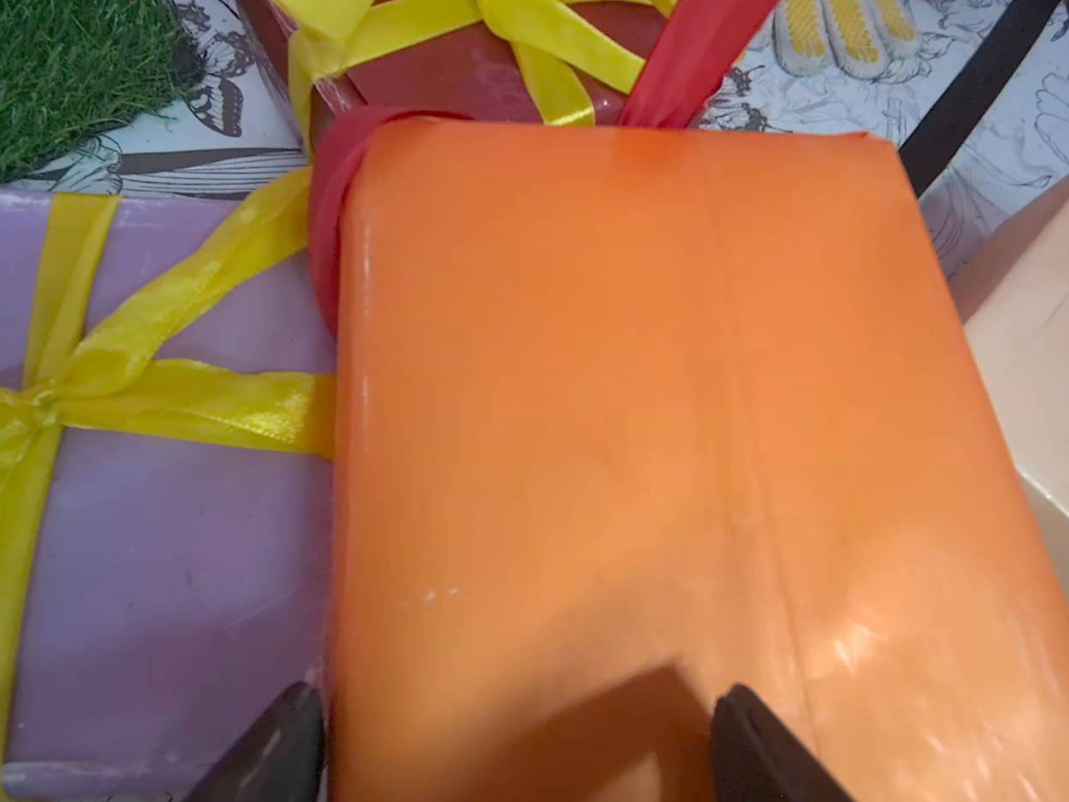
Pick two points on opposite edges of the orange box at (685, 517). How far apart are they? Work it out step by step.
Physical size ~ 13.4 cm
Edges: (338, 517), (1031, 517)
Apparent size = 1031 - 338 = 693 px
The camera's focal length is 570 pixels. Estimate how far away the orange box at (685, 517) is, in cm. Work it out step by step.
Distance from the camera = focal length * physical size / apparent size = 570 * 13.4 / 693 = 11.0 cm
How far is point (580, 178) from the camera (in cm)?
12.5
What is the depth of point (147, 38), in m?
0.26
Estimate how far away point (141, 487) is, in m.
0.13
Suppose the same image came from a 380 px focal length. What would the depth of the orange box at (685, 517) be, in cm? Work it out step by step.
Distance from the camera = focal length * physical size / apparent size = 380 * 13.4 / 693 = 7.3 cm
